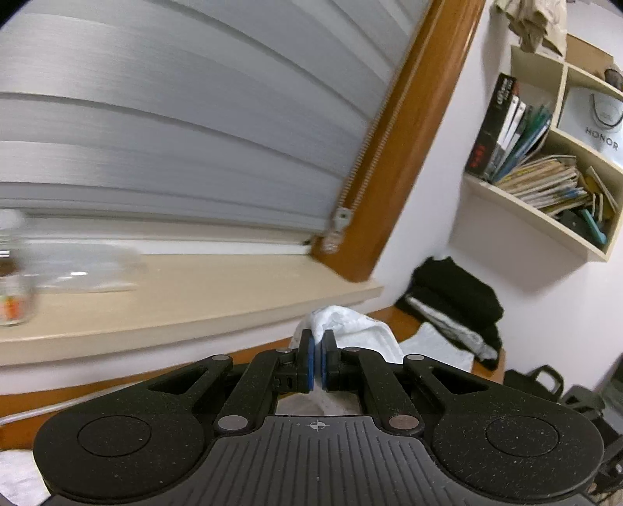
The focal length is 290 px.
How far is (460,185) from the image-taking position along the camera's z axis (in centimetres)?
86.9

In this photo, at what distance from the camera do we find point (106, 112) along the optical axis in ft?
0.658

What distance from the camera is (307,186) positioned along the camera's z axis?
479 mm

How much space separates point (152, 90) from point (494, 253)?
1166 mm

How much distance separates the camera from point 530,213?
0.752m

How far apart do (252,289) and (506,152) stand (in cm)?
86.4

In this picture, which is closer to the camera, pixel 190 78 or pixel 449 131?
pixel 190 78

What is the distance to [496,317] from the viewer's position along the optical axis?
2.484ft

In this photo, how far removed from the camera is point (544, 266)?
88.1 cm

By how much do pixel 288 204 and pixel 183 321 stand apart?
10.34 inches

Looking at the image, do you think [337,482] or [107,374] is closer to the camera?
[337,482]

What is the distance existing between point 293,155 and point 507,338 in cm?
106.7

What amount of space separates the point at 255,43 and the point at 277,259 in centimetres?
36.7

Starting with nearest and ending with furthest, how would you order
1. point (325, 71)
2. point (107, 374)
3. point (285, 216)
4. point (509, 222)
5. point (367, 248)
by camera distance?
point (107, 374), point (325, 71), point (285, 216), point (367, 248), point (509, 222)

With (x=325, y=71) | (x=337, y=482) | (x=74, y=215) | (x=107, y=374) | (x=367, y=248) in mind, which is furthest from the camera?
(x=367, y=248)

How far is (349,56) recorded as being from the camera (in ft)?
1.234

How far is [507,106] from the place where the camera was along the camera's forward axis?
699 mm

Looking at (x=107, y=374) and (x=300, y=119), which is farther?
(x=300, y=119)

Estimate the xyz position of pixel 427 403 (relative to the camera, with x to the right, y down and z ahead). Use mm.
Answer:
(31, 41, 73)

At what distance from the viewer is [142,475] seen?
0.038m

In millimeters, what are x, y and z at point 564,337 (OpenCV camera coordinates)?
(950, 298, 820)

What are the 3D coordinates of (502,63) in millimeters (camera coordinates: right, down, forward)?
(616, -670, 679)

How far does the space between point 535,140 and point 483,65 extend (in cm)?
29.8
